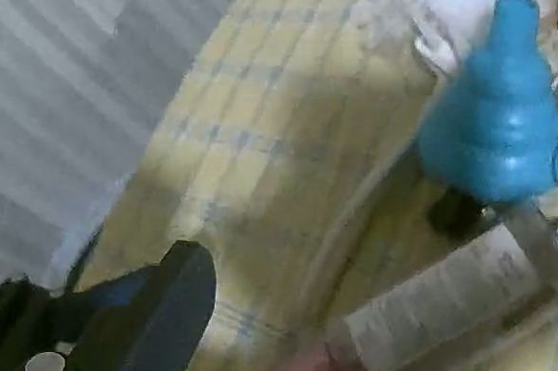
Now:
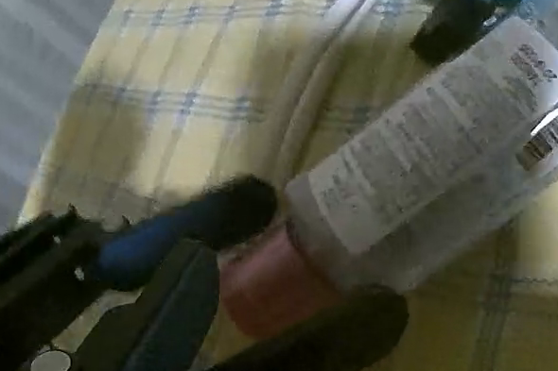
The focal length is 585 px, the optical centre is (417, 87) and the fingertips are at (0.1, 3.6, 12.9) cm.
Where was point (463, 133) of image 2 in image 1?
[457, 308]
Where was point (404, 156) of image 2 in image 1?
[414, 318]
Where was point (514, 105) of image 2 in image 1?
[494, 294]
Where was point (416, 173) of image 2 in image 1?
[423, 330]
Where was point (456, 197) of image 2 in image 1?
[449, 347]
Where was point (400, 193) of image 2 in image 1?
[411, 342]
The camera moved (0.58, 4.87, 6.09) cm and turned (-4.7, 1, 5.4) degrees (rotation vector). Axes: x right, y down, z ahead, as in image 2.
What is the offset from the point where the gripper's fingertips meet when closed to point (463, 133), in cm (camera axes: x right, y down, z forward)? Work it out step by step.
Same point in image 1: (457, 308)
Lens distortion: too large to triangulate
Depth ≈ 13.6 cm
Right of the camera = (x − centre x) × depth / focal length = (463 − 417) × 13.6 / 585 = 1.1 cm
Down from the camera = (y − centre y) × depth / focal length = (133 − 87) × 13.6 / 585 = 1.1 cm
Offset = (right, down, depth) − fingertips = (1.1, 1.1, 13.6) − (0.1, 3.6, 12.9) = (1.0, -2.5, 0.7) cm
Would closing now pinch that exact spot? no
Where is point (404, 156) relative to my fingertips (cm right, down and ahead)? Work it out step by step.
Same point in image 1: (414, 318)
Lens distortion: too large to triangulate
Depth ≈ 13.9 cm
Right of the camera = (x − centre x) × depth / focal length = (404 − 417) × 13.9 / 585 = -0.3 cm
Down from the camera = (y − centre y) × depth / focal length = (156 − 87) × 13.9 / 585 = 1.6 cm
Offset = (right, down, depth) − fingertips = (-0.3, 1.6, 13.9) − (0.1, 3.6, 12.9) = (-0.4, -2.0, 1.0) cm
Would closing now pinch that exact spot? maybe
